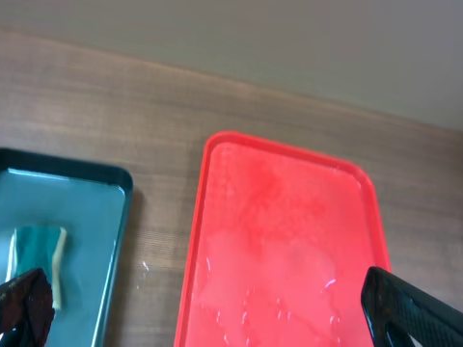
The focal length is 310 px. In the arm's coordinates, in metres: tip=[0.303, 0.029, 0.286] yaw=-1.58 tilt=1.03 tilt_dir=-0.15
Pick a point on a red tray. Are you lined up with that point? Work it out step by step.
Red tray: at (286, 241)
Going straight down, the gripper lands at: (143, 345)
Gap right in the picture ≈ 0.189 m
Gap up in the picture ≈ 0.137 m
Picture right, in the arm's axes = (cos(yaw), sin(yaw)) = (cos(-1.58), sin(-1.58)) = (-0.009, -1.000)
Picture up, in the arm's axes = (-sin(yaw), cos(yaw)) = (1.000, -0.009)
Move = gap right × picture right + gap up × picture up = 0.189 × (-0.009, -1.000) + 0.137 × (1.000, -0.009) = (0.135, -0.190) m
New position = tip + move = (0.303, 0.029) + (0.135, -0.190) = (0.438, -0.161) m
Distance to move = √(0.135² + (-0.190)²) = 0.233 m
Lined up (within 0.02 m)? 0.233 ≥ 0.02, so no
